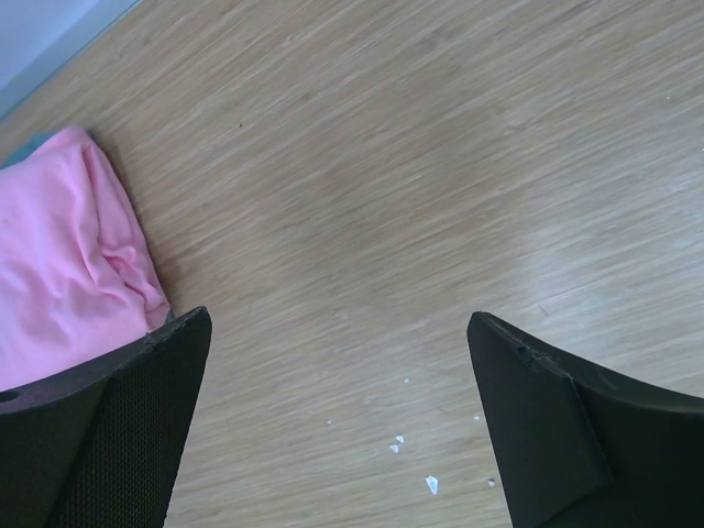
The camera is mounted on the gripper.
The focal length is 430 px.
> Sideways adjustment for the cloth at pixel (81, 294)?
left: 21.4 centimetres
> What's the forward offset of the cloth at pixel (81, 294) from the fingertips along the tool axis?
12.3 centimetres
